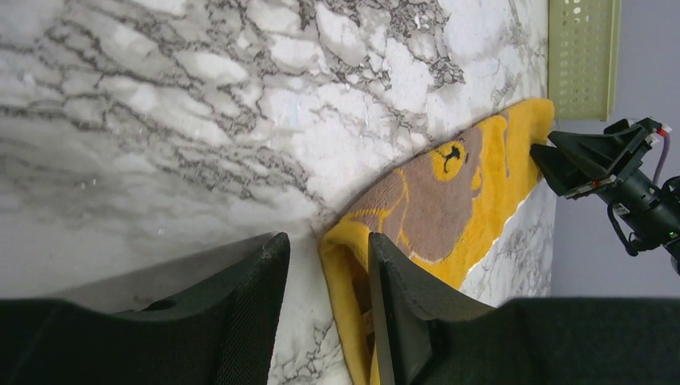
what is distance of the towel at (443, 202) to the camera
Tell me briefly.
The depth is 10.0in.
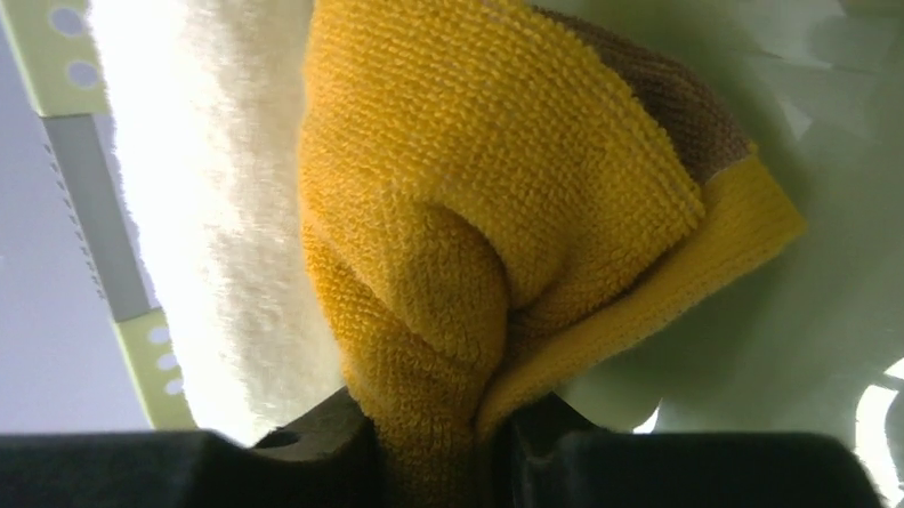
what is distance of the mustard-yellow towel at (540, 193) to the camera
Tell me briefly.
The depth is 3.0in.
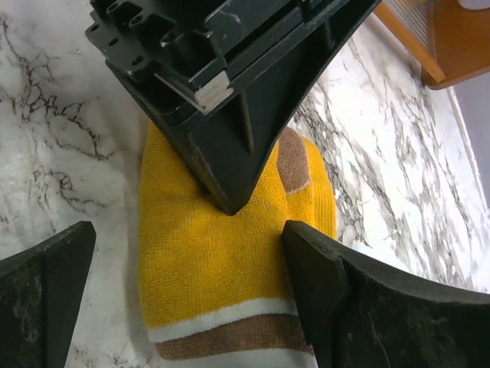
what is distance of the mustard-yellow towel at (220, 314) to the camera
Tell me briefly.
The depth is 5.1in.
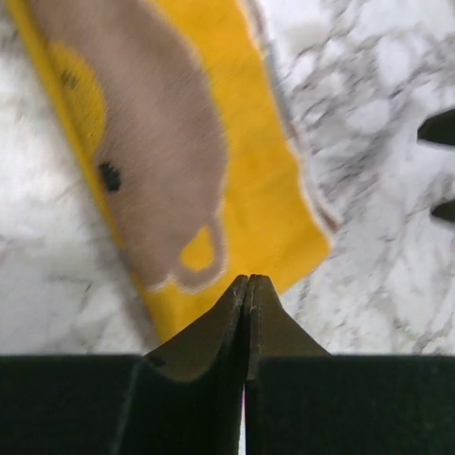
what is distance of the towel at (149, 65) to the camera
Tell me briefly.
The depth is 6.8in.
